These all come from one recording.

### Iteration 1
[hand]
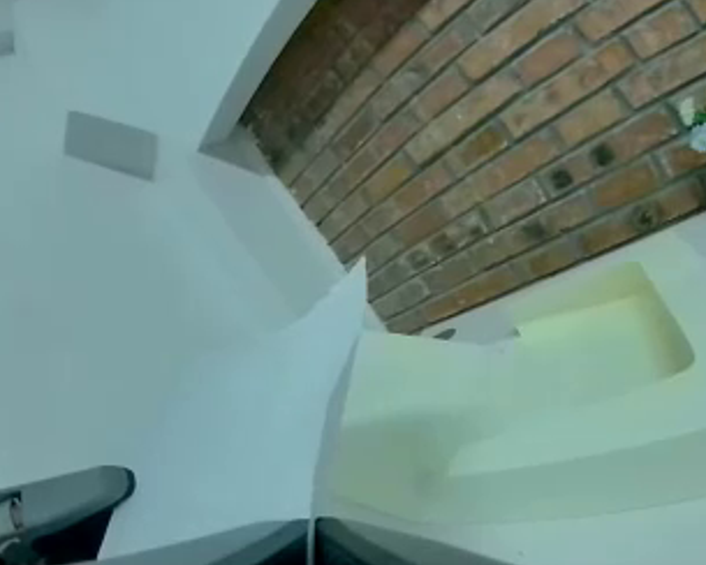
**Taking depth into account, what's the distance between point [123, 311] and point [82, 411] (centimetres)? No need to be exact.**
21 centimeters

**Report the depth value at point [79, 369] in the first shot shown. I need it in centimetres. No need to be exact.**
50 centimeters


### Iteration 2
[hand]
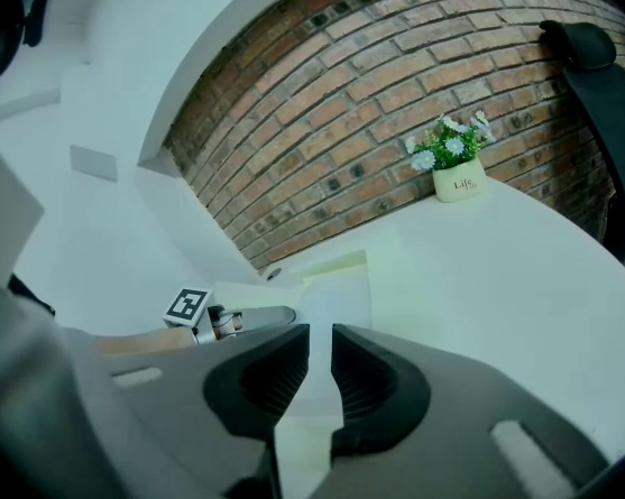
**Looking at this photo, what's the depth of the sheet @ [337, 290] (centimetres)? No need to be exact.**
33 centimeters

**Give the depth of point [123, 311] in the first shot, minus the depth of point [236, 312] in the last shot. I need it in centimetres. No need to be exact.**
38 centimeters

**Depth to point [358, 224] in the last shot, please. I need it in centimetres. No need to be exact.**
50 centimeters

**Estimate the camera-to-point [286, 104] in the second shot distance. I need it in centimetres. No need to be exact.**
36 centimeters

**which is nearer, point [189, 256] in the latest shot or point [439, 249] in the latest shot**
Point [439, 249] in the latest shot

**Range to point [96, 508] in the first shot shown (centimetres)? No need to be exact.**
16 centimeters

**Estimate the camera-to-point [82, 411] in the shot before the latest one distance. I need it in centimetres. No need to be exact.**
46 centimeters

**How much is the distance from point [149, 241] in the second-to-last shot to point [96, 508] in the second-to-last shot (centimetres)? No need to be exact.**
64 centimeters

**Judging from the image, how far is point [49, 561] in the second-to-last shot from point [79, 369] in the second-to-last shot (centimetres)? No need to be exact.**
44 centimeters

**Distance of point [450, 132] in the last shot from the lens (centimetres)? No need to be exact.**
23 centimeters

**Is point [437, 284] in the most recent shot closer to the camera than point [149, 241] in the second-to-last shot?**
Yes

